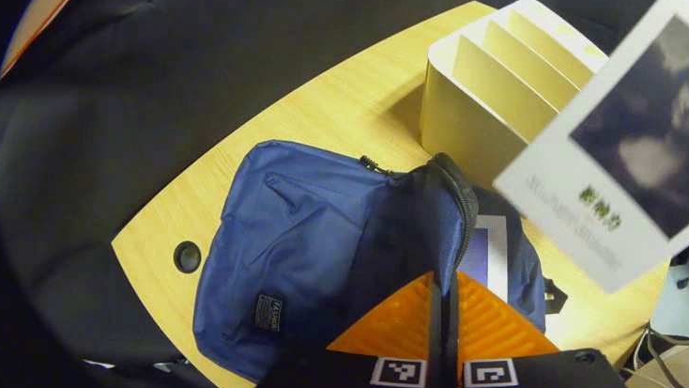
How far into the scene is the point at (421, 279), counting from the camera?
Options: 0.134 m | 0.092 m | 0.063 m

0.134 m

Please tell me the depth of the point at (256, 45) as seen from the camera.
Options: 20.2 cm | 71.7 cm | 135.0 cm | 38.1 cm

38.1 cm

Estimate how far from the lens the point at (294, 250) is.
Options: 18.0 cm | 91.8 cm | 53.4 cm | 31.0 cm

31.0 cm

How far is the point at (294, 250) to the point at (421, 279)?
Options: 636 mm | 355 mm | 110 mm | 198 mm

198 mm

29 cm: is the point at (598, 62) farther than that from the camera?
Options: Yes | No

Yes

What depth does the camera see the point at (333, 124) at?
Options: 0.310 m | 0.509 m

0.509 m

